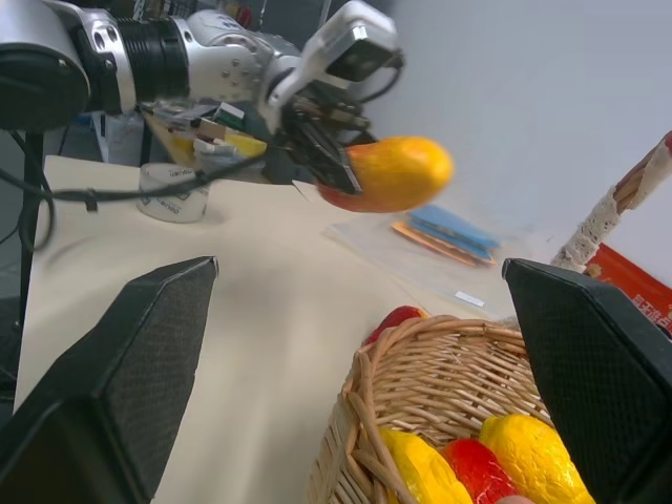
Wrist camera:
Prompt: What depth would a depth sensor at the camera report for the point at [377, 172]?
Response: 10.1 inches.

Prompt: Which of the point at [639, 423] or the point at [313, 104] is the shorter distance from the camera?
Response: The point at [639, 423].

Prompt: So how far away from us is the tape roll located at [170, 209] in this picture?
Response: 18.8 inches.

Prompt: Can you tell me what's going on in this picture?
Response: A robot arm holds up a red and yellow fruit-like object over a pale table, with a wicker basket of red and yellow items in the foreground and a gripper's dark jaws at the edges.

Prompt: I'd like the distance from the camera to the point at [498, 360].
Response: 11.1 inches.

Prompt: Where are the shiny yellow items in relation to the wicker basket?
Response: The shiny yellow items are inside the wicker basket.

